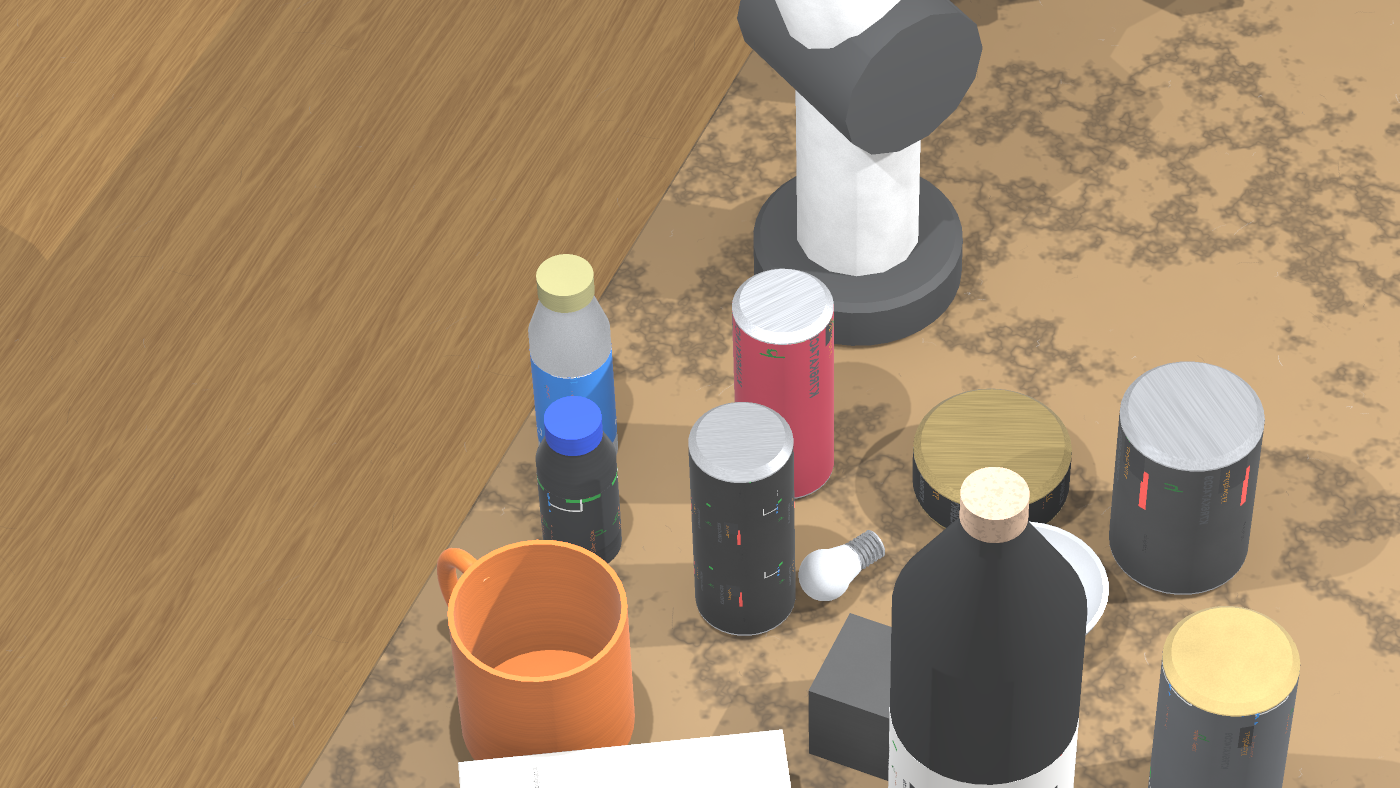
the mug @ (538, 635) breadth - 0.3 feet
